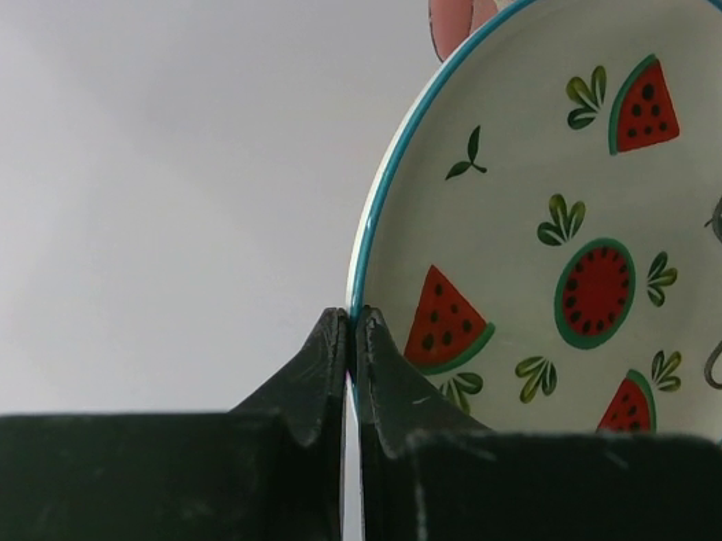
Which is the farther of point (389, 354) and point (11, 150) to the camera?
point (11, 150)

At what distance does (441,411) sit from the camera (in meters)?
0.08

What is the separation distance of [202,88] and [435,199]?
404 millimetres

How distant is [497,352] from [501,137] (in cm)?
7.1

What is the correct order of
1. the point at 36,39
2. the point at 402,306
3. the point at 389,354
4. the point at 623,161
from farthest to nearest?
the point at 36,39 > the point at 623,161 > the point at 402,306 > the point at 389,354

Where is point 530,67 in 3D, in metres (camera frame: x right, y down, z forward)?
(0.051, -0.061, 0.159)

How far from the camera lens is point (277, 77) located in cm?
50.2

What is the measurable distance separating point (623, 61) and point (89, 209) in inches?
18.35

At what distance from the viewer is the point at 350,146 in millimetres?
527

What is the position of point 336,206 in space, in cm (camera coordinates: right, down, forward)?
(-2.4, -6.4, 53.6)

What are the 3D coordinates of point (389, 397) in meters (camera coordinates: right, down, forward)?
(0.004, 0.020, 0.086)

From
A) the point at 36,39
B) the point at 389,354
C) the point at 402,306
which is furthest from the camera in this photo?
the point at 36,39

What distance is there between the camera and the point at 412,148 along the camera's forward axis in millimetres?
144

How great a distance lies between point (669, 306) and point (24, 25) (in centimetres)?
53.4

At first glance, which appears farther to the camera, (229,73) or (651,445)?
(229,73)

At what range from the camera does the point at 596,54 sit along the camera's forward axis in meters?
0.17

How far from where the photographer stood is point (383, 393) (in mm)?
88

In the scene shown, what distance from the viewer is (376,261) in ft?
0.48

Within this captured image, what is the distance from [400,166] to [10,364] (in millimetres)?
516

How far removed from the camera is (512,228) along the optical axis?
0.17 m

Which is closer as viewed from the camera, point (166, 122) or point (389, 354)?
point (389, 354)

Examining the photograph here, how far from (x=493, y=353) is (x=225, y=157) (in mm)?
392

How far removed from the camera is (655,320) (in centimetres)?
21.8
